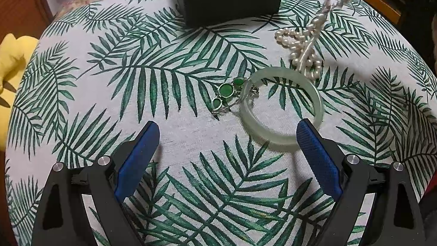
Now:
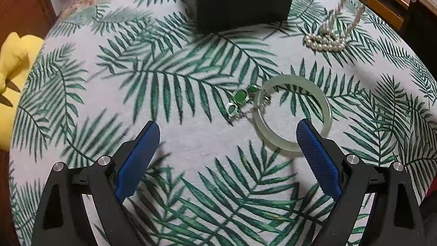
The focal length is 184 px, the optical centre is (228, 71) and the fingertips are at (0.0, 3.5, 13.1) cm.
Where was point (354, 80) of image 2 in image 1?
[348, 73]
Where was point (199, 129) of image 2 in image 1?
[184, 124]
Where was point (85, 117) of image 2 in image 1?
[75, 113]
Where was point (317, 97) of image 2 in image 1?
[308, 90]
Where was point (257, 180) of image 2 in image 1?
[243, 177]
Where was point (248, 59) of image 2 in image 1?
[236, 53]
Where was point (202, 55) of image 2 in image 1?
[190, 49]
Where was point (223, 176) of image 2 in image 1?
[208, 172]
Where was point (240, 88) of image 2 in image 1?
[227, 82]
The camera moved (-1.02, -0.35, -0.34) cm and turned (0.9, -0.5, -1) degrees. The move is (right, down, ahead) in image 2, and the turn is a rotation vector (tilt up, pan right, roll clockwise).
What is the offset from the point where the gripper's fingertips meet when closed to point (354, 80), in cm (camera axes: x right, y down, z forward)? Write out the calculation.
Same point in image 1: (348, 73)
Lens distortion: too large to triangulate
Depth by eye ≈ 17.7 cm
Right of the camera ≈ 14.6 cm
Down from the camera ≈ 1.1 cm
Offset = (right, down, depth) - fingertips = (14.6, 1.1, 17.7) - (0.0, 3.5, 13.1) = (14.6, -2.4, 4.6) cm
Would the fingertips close on that exact spot? no
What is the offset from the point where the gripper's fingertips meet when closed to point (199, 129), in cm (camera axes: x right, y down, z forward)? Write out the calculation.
Same point in image 1: (184, 124)
Lens distortion: small
Without the rotation = (184, 124) rotated by (-0.9, 0.5, 1) degrees = (185, 126)
Shift in x = 185 - 199 = -14 px
Pixels from centre = 185 - 228 = -43 px
Depth = (focal length · move right - pixels from centre · move ahead) / shift = (184 · (-1.02) - (-43) · (-0.34)) / (-14) = (-187.68 - 14.62) / (-14) = -202.3 / (-14) = 14.5 cm
Right of the camera ≈ -2.4 cm
Down from the camera ≈ 4.8 cm
Offset = (right, down, depth) - fingertips = (-2.4, 4.8, 14.5) - (0.0, 3.5, 13.1) = (-2.4, 1.3, 1.4) cm
Would the fingertips close on that exact spot? maybe
